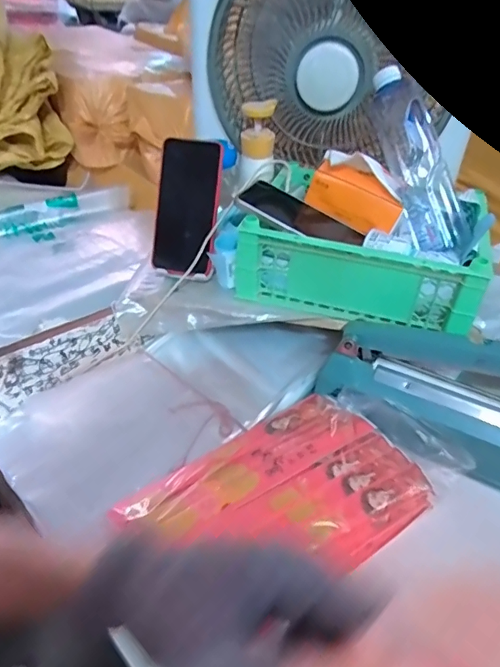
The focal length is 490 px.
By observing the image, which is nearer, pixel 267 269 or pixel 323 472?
pixel 323 472

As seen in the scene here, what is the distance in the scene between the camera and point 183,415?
566mm

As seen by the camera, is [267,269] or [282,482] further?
[267,269]

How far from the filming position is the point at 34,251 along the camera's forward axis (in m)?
0.996

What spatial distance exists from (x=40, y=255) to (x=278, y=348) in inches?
22.94

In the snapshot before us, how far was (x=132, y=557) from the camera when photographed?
208 millimetres

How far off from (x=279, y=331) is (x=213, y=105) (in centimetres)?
34.2

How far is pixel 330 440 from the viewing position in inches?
20.75

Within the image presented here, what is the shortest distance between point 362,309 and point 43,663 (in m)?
0.750

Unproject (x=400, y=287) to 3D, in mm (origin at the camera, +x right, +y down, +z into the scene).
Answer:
(173, -53, 561)

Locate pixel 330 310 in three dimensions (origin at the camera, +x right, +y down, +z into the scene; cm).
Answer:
(10.0, -2.8, 60.5)

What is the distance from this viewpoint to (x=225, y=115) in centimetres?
71.3

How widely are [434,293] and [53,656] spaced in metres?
0.805

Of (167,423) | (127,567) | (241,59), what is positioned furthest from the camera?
(241,59)

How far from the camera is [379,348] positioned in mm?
566

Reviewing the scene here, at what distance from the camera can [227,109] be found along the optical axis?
28.03 inches

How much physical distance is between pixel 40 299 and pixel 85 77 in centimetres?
79.7

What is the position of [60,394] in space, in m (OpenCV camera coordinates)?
(-0.227, 0.073, 0.588)

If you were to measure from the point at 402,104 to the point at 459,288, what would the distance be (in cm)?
24.8

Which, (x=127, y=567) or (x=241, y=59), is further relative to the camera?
(x=241, y=59)

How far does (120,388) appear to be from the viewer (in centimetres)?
59.4

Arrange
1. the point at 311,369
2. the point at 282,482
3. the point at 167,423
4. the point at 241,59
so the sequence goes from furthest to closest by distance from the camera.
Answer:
1. the point at 241,59
2. the point at 311,369
3. the point at 167,423
4. the point at 282,482

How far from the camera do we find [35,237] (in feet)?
3.474
